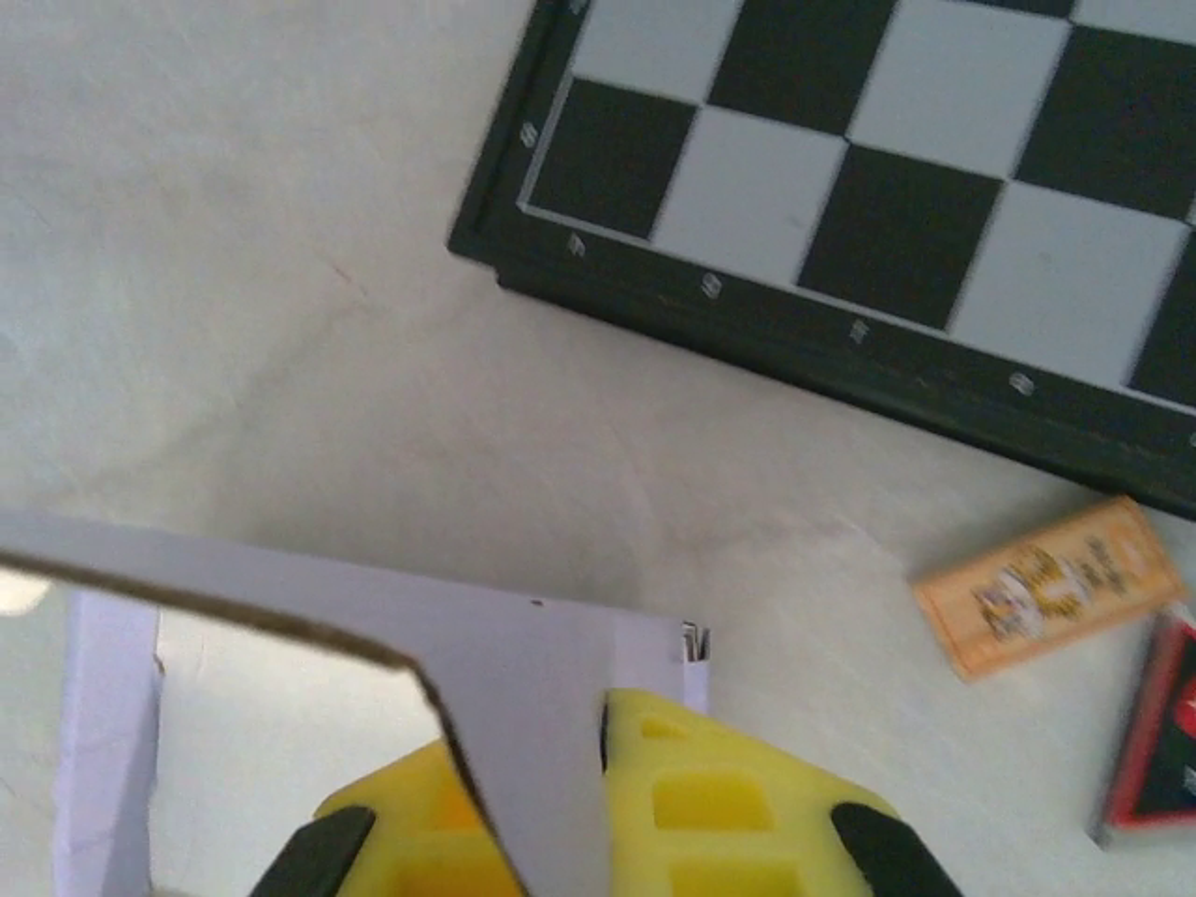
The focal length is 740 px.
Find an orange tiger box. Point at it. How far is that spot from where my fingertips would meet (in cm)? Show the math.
Where the fingertips would meet: pixel (601, 728), depth ≈ 9.3 cm
Orange tiger box: pixel (1094, 570), depth ≈ 19.1 cm
Ahead = object depth − fingertip depth = 19.1 − 9.3 = 9.8 cm
Right of the fingertips ≈ 13.1 cm
Down from the fingertips ≈ -0.4 cm
Straight-line distance = √(ahead² + right² + down²) = √(9.8² + 13.1² + (-0.4)²) = 16.4 cm
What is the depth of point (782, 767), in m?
0.070
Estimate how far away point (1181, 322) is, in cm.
16.6
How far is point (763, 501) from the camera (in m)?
0.229
